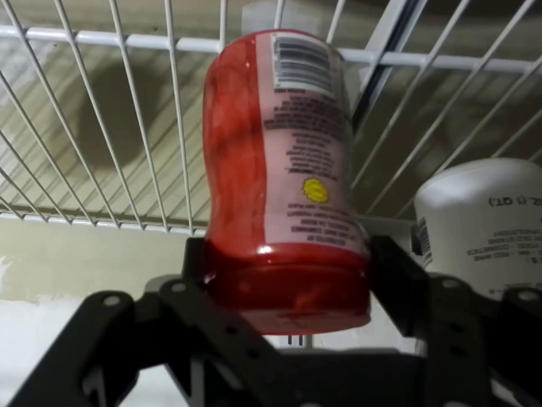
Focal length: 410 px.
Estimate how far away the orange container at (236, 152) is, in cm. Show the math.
Actual size ≈ 5.5 cm
Opposite edges: (208, 183), (348, 181)
Size in the image = √((348 − 208)² + (183 − 181)²) = 140 px
Depth = focal length × actual size ÷ size in the image = 410 × 5.5 ÷ 140 = 16.1 cm
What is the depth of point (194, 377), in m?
0.103
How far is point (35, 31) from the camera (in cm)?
20.3
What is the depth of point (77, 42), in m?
0.205
